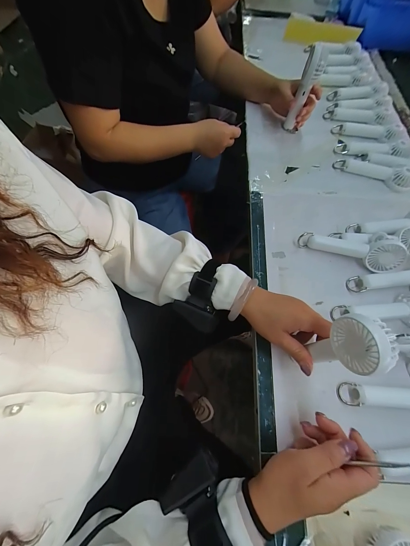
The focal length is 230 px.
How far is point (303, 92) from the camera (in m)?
0.47
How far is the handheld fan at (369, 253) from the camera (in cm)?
38.6
